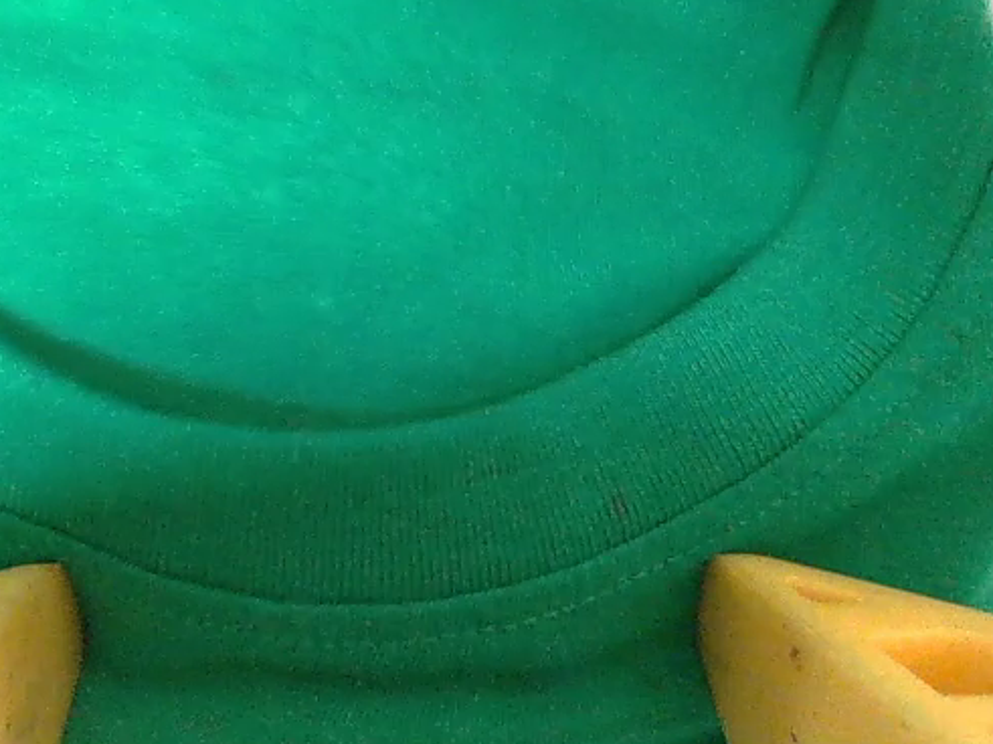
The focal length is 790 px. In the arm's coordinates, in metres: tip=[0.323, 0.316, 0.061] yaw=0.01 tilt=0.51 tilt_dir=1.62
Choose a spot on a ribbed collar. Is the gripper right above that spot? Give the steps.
Ribbed collar: at (538, 500)
Going straight down, the gripper lands at: (392, 597)
Offset right in the image ~ 0.018 m
Offset up in the image ~ 0.010 m
Image right, in the arm's axes = (cos(yaw), sin(yaw)) = (cos(0.01), sin(0.01)) = (1.000, 0.010)
Image up, in the arm's axes = (-sin(yaw), cos(yaw)) = (-0.010, 1.000)
Move = offset right * image right + offset up * image up = 0.018 * (1.000, 0.010) + 0.010 * (-0.010, 1.000) = (0.018, 0.010) m
New position = tip + move = (0.323, 0.316) + (0.018, 0.010) = (0.341, 0.326) m
Distance to move = sqrt(0.018**2 + 0.010**2) = 0.021 m
Lined up (within 0.02 m)? 0.021 >= 0.02, so no
